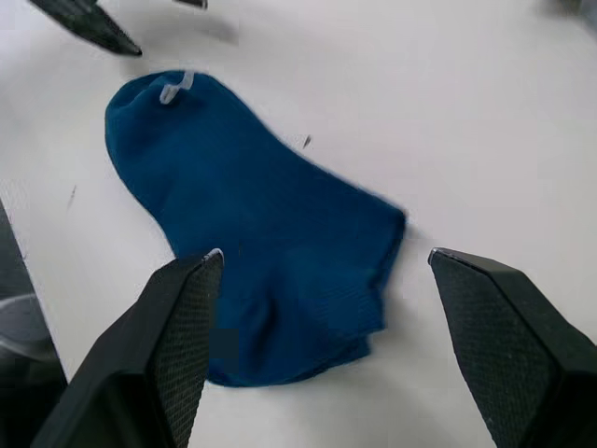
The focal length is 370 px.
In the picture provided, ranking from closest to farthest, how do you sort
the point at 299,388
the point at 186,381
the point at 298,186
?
the point at 186,381, the point at 299,388, the point at 298,186

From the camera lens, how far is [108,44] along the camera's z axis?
21.9cm

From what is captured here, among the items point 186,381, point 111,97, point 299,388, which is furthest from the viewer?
point 111,97

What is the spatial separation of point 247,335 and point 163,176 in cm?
10.8

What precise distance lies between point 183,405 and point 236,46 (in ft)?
0.792

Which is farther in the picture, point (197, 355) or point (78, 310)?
point (78, 310)

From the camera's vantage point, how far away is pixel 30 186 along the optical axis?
240mm

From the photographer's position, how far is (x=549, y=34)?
19.1 centimetres

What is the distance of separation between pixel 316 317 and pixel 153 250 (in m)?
0.095

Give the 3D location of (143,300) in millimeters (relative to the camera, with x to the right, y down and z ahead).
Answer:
(-29, 14, 70)

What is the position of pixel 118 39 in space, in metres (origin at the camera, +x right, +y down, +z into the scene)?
(-0.108, -0.113, 0.219)

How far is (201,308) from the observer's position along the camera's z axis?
0.081 m

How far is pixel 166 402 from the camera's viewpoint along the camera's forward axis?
0.061 meters

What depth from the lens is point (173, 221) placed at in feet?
0.631

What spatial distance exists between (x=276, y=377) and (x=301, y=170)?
96 millimetres

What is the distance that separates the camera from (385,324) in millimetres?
136

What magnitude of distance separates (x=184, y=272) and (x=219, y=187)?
0.390ft

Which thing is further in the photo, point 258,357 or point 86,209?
point 86,209

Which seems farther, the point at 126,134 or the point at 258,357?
the point at 126,134

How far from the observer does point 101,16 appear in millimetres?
214

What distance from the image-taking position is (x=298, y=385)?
5.30 inches

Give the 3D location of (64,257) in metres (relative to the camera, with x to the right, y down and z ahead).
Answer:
(-0.130, 0.018, 0.202)

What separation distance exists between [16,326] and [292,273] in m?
0.306
